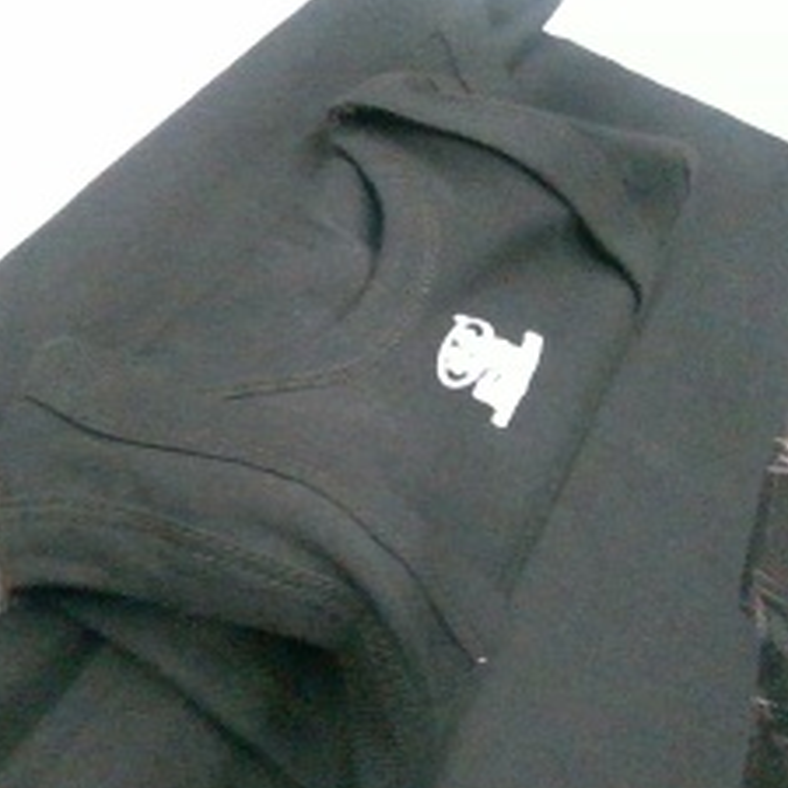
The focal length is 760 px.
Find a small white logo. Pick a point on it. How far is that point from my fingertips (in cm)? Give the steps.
Where the fingertips would meet: pixel (369, 464), depth ≈ 11.4 cm
Small white logo: pixel (481, 362), depth ≈ 20.2 cm
Ahead = object depth − fingertip depth = 20.2 − 11.4 = 8.8 cm
Right of the fingertips ≈ 3.7 cm
Down from the fingertips ≈ -2.1 cm
Total distance = √(ahead² + right² + down²) = √(8.8² + 3.7² + (-2.1)²) = 9.8 cm
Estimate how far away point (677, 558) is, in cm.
19.4
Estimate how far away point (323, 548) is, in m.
0.133
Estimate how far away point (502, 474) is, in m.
0.193
